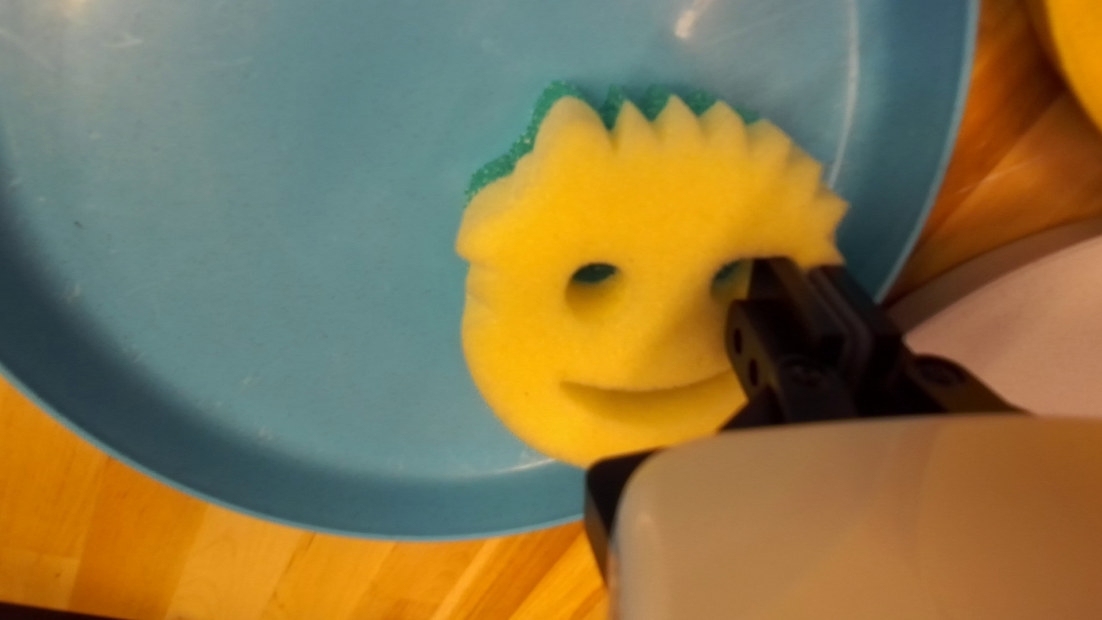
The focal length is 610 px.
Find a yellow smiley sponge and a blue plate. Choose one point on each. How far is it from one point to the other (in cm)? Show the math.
Yellow smiley sponge: at (633, 197), depth ≈ 13.5 cm
Blue plate: at (250, 138), depth ≈ 15.3 cm
Offset across the image ≈ 9.5 cm
Depth offset = 15.3 − 13.5 = 1.8 cm
Total distance = √(offset across the image² + depth offset²) = √(9.5² + 1.8²) = 9.7 cm
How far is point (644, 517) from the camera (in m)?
0.071
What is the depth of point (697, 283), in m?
0.147
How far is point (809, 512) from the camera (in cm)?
6.8
